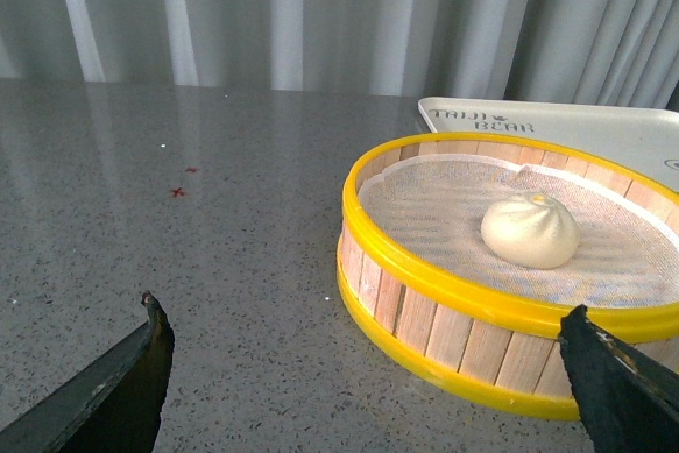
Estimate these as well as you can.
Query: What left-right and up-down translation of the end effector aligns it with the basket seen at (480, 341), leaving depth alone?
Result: 6.5 centimetres right and 8.2 centimetres down.
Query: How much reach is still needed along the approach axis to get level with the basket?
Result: 8.3 centimetres.
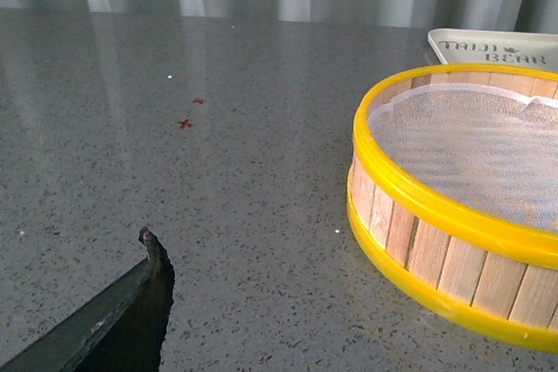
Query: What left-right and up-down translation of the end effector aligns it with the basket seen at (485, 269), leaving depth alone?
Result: 6.5 centimetres right and 7.9 centimetres down.
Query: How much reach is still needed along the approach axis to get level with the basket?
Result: 8.6 centimetres.
